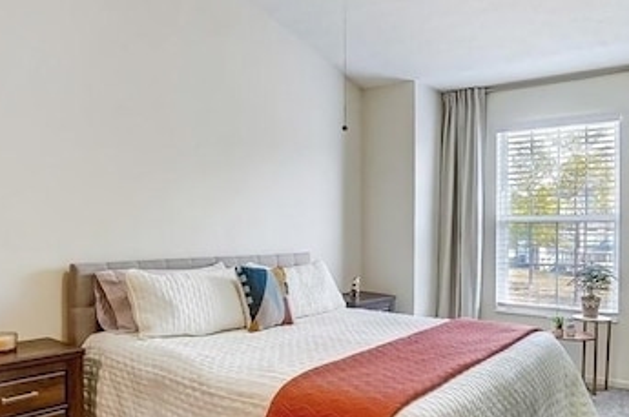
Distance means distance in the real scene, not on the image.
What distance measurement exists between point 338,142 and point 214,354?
273 centimetres

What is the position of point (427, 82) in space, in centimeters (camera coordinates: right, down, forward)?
(103, -112, 488)

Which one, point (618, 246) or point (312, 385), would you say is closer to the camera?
point (312, 385)

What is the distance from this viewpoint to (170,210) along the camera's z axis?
361cm

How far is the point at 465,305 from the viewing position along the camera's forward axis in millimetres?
4871

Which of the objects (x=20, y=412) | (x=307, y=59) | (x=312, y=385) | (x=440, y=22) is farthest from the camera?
(x=307, y=59)

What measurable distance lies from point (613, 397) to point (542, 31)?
106 inches

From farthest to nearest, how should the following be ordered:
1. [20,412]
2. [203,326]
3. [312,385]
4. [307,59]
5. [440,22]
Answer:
[307,59] > [440,22] > [203,326] > [20,412] > [312,385]

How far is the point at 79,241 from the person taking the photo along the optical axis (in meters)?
3.18

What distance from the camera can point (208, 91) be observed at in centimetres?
385

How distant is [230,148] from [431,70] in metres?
1.84

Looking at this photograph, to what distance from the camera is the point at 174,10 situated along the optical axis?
3656 millimetres

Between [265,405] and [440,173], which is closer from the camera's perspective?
[265,405]

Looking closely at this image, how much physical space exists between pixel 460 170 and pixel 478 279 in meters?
1.01

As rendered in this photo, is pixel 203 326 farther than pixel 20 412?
Yes

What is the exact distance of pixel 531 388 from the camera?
7.88 feet

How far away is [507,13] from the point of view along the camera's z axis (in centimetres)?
359

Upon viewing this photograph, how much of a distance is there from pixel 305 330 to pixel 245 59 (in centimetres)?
205

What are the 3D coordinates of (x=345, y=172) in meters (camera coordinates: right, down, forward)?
(0.30, -0.33, 4.98)

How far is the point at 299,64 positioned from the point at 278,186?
103cm

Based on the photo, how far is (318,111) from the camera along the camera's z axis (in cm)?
469

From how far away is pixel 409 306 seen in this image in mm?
4737

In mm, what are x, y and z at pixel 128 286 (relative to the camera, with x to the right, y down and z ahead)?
(-977, 421, 3035)
